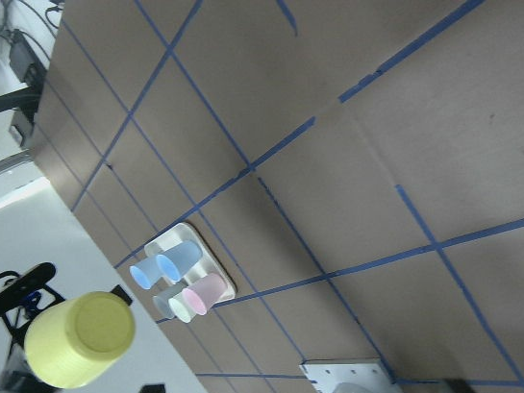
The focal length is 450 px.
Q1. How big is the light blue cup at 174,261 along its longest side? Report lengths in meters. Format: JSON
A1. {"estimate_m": 0.100}

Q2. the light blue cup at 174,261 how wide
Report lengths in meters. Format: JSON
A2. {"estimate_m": 0.064}

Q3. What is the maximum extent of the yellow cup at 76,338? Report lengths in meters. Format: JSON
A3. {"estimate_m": 0.116}

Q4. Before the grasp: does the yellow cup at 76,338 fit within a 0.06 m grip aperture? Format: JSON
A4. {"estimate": false}

